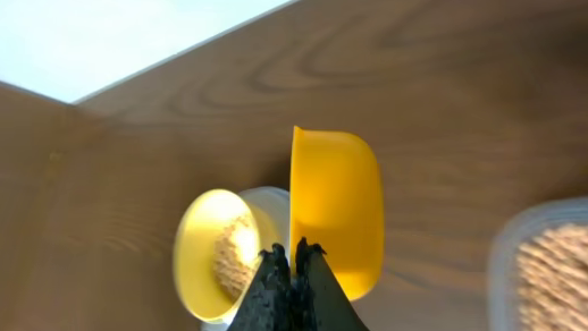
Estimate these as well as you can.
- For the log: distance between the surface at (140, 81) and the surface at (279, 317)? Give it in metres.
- Looks like 0.752m.
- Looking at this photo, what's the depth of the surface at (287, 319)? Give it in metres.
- Roughly 0.074m from the viewpoint.
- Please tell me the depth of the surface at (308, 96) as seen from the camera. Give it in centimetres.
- It's roughly 43.0cm from the lens.
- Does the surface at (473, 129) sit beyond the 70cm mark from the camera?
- No
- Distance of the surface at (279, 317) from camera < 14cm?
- Yes
